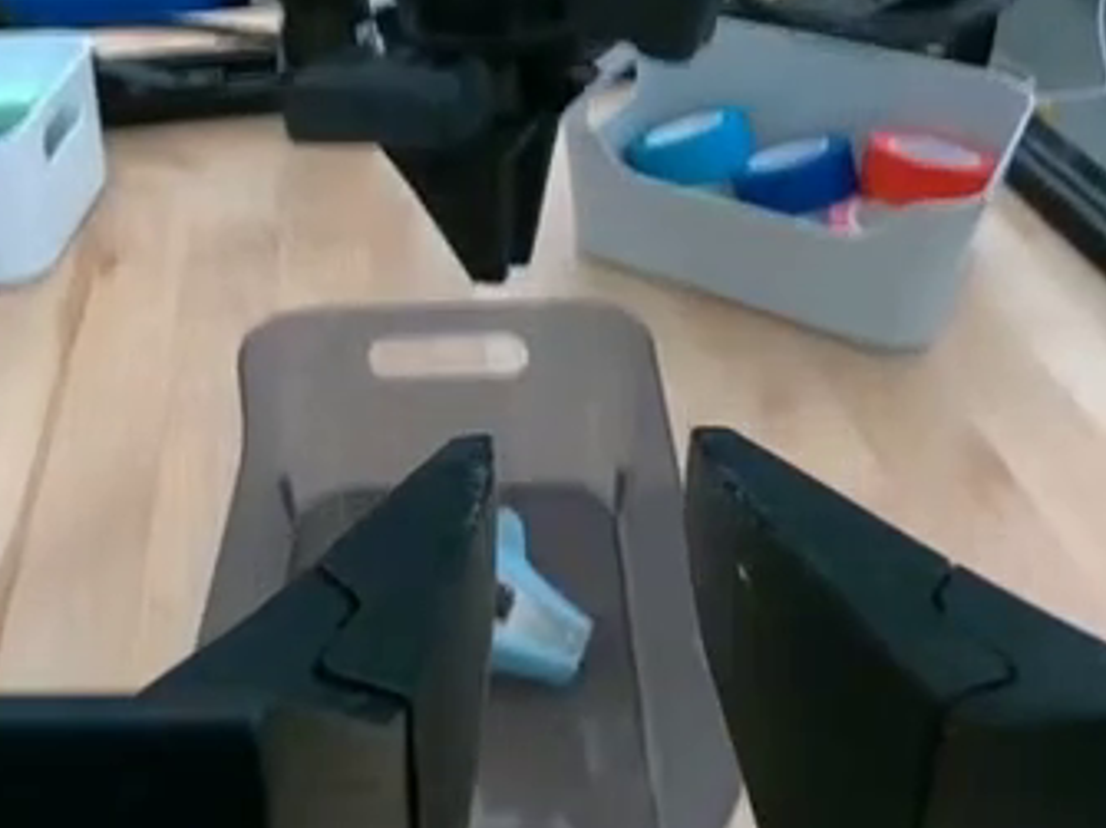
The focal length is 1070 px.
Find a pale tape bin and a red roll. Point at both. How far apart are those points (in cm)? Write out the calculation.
Pale tape bin: at (794, 255), depth ≈ 46.3 cm
Red roll: at (929, 166), depth ≈ 49.2 cm
Difference in the image plane ≈ 8.3 cm
Depth difference = 49.2 − 46.3 = 2.9 cm
Total distance = √(difference in the image plane² + depth difference²) = √(8.3² + 2.9²) = 8.8 cm
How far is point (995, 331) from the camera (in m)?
0.48
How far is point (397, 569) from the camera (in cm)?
7.4
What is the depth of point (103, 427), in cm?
44.9
